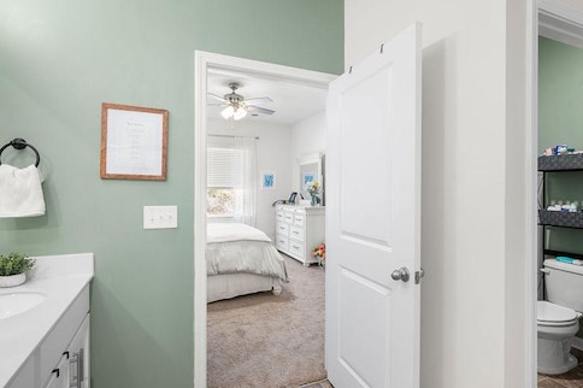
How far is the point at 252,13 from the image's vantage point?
201 cm

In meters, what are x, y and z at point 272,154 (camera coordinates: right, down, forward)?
(-0.37, -0.79, 6.75)

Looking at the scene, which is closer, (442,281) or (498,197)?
(498,197)

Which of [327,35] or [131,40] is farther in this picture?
[327,35]

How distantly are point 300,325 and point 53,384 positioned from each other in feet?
7.34

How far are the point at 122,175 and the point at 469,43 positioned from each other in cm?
174

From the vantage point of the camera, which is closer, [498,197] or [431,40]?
[498,197]

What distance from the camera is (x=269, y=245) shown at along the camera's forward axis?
4.10 m

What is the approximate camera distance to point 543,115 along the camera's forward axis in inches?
112

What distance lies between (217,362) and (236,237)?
5.37 ft

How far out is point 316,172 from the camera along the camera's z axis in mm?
5949

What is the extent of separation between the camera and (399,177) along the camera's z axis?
1467 mm

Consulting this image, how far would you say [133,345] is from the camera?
5.80 feet

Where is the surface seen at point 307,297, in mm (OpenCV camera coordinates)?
(199, 1226, 3911)

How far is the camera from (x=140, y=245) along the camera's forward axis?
70.1 inches

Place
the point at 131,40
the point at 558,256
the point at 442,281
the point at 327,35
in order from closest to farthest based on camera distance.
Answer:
the point at 442,281
the point at 131,40
the point at 327,35
the point at 558,256

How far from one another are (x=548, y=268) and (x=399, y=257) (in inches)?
74.9

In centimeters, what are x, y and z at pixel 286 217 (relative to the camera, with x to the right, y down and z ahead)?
(-9, 44, 618)

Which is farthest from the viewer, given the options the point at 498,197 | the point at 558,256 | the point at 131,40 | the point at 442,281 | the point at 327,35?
the point at 558,256

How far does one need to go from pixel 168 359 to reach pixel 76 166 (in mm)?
1128

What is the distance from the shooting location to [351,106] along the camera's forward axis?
1.88m

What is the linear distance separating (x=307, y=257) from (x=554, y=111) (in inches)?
147

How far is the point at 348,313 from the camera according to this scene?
6.25 feet
